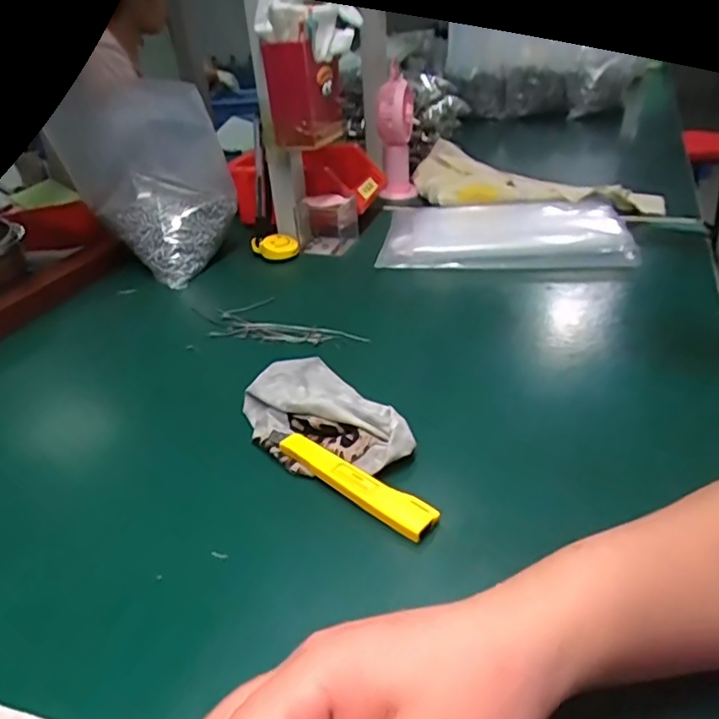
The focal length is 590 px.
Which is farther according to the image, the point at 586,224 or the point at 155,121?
the point at 586,224

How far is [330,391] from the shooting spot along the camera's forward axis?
435 mm

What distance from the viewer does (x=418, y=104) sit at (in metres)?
0.93

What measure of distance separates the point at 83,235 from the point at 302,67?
1.105 ft

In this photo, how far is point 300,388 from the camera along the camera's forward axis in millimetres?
424

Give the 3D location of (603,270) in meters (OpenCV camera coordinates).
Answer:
(0.247, -0.090, 0.601)

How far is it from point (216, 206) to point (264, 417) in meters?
0.34

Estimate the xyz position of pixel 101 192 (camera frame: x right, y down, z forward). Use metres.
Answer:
(-0.287, -0.185, 0.661)

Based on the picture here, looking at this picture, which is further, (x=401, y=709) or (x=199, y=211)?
(x=199, y=211)

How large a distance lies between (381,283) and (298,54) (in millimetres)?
233

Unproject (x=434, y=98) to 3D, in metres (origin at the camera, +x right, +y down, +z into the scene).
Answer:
(0.129, -0.450, 1.025)

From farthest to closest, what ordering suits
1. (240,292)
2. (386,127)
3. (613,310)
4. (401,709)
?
(386,127) → (240,292) → (613,310) → (401,709)

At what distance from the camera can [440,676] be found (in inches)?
7.08

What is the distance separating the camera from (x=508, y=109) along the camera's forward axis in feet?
5.40

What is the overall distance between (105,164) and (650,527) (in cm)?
62.2

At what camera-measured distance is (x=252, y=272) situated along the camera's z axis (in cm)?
74.6

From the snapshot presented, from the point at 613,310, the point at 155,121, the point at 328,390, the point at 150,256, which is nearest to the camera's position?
the point at 328,390

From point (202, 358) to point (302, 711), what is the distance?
14.92 inches

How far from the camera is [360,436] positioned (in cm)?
37.9

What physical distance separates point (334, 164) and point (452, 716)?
72.5 centimetres

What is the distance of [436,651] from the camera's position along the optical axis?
18.5cm

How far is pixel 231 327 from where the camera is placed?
0.55 metres

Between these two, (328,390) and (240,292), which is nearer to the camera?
(328,390)
